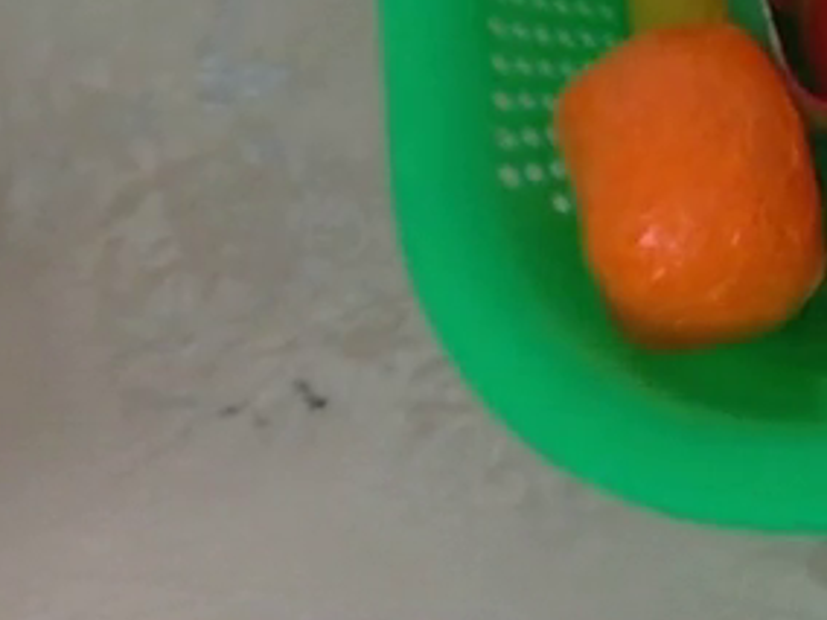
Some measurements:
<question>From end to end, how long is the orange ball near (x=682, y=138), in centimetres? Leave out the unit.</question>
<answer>6</answer>
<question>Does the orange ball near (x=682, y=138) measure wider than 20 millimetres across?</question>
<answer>Yep.</answer>
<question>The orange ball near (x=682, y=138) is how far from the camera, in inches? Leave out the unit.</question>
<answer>8</answer>
